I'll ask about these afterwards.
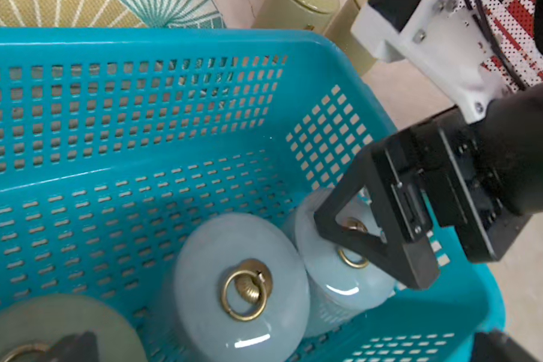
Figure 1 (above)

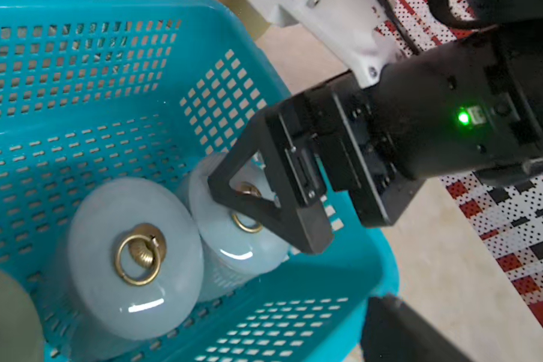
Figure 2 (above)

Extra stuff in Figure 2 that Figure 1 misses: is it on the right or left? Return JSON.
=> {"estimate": "right"}
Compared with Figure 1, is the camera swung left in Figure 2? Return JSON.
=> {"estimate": "no"}
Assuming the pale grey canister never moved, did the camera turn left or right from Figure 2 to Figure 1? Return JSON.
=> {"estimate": "left"}
